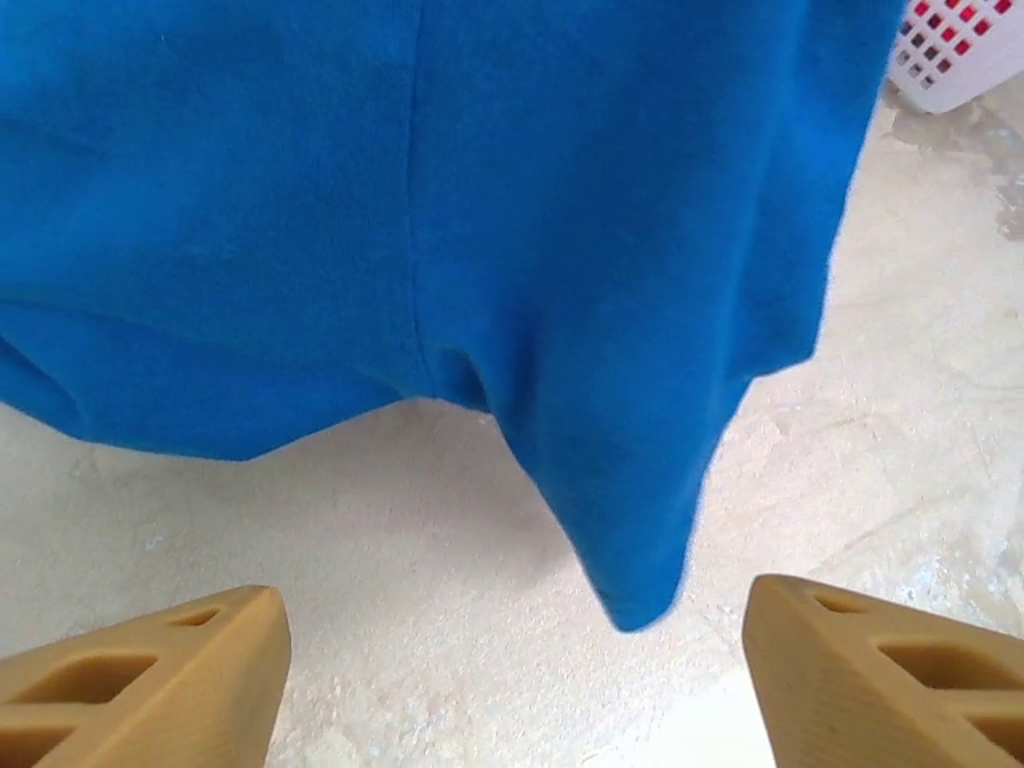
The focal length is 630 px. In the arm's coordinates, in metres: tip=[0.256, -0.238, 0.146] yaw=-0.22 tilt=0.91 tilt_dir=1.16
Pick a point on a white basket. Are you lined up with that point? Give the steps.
White basket: pixel (957, 48)
Spot straight below the gripper: (416, 638)
Offset right in the picture ≈ 0.272 m
Offset up in the picture ≈ 0.304 m
Picture right, in the arm's axes = (cos(yaw), sin(yaw)) = (cos(-0.22), sin(-0.22)) = (0.976, -0.218)
Picture up, in the arm's axes = (-sin(yaw), cos(yaw)) = (0.218, 0.976)
Move = offset right × picture right + offset up × picture up = 0.272 × (0.976, -0.218) + 0.304 × (0.218, 0.976) = (0.332, 0.237) m
Target = tip + move = (0.256, -0.238) + (0.332, 0.237) = (0.588, -0.001) m
Length of the move = √(0.332² + 0.237²) = 0.408 m
Lined up (within 0.02 m)? 0.408 ≥ 0.02, so no
